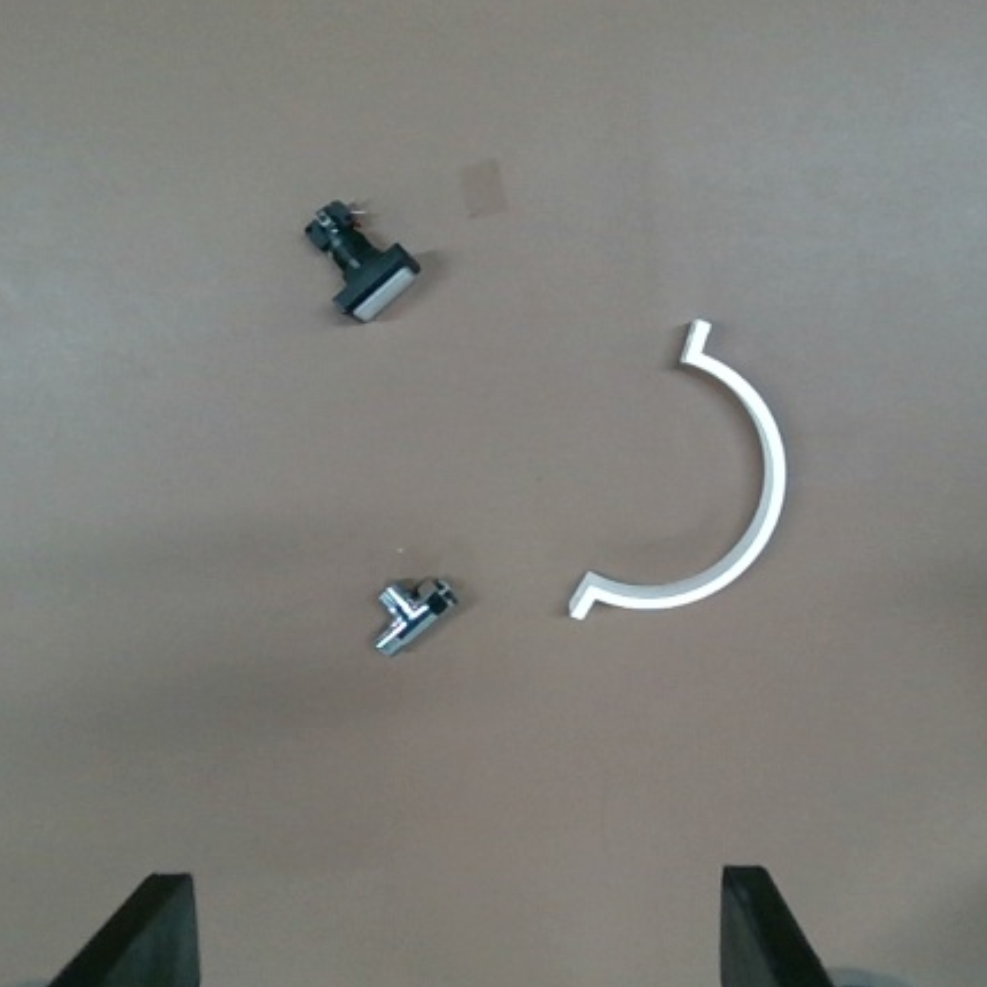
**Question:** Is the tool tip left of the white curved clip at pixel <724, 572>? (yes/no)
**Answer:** Yes

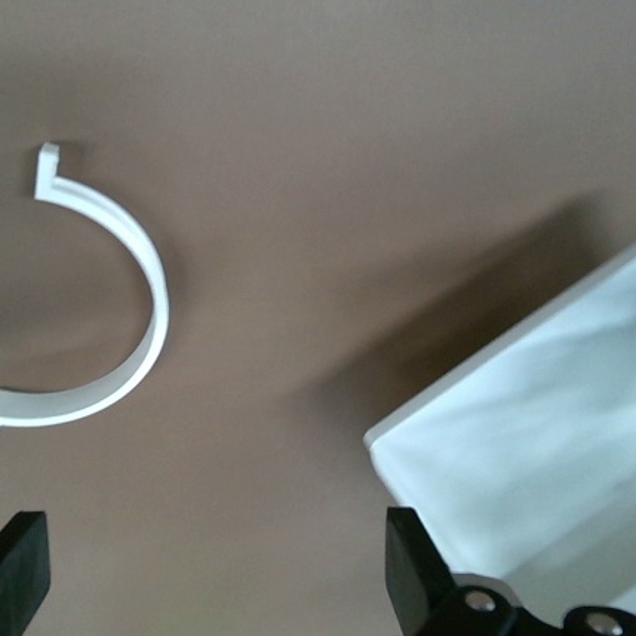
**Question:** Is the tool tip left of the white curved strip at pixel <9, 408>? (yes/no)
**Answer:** No

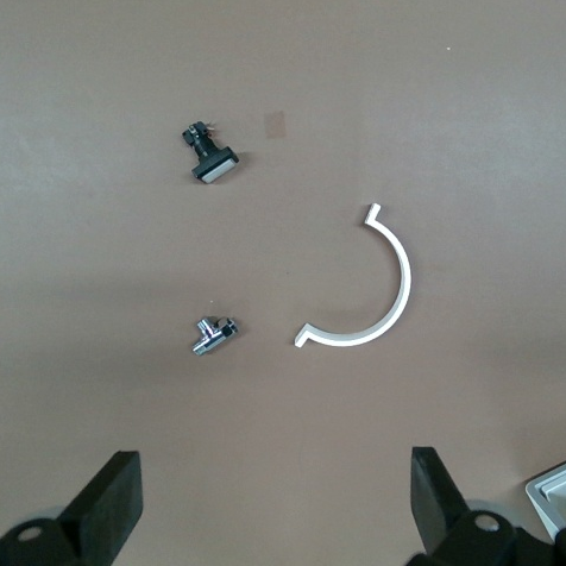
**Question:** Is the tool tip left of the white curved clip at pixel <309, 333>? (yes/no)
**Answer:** Yes

